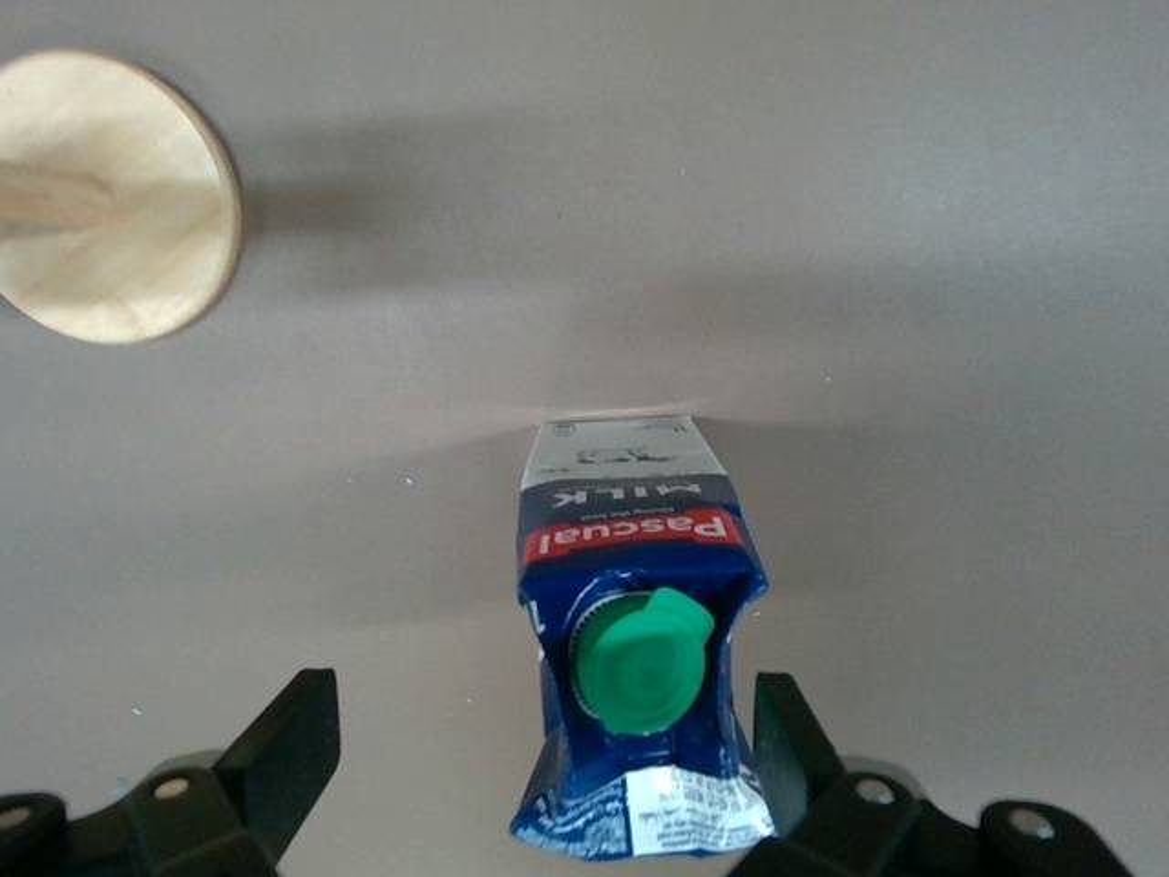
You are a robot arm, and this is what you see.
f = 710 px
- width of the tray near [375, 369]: Not in the image.
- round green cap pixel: [638, 664]
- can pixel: Can not visible.
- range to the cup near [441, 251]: Not visible.
